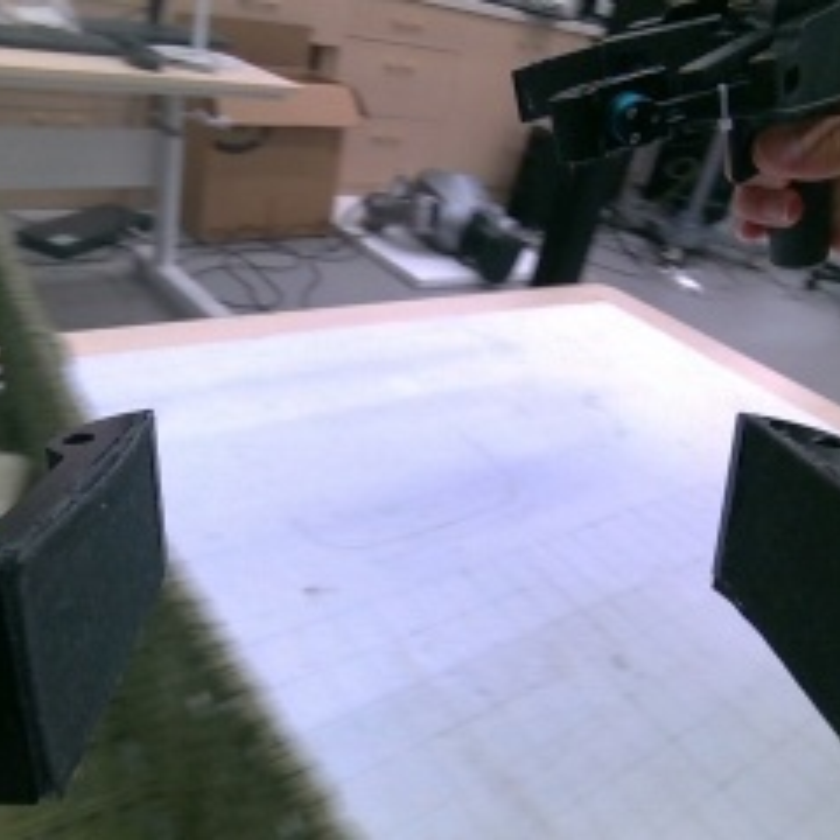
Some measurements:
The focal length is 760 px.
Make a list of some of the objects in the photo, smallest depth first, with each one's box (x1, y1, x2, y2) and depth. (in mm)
1. cardboard box: [182, 18, 360, 242], 2437 mm
2. wooden drawer cabinet: [340, 42, 455, 119], 2907 mm
3. wooden drawer cabinet: [340, 119, 444, 192], 2979 mm
4. wooden drawer cabinet: [452, 18, 588, 147], 3081 mm
5. wooden drawer cabinet: [441, 119, 528, 196], 3264 mm

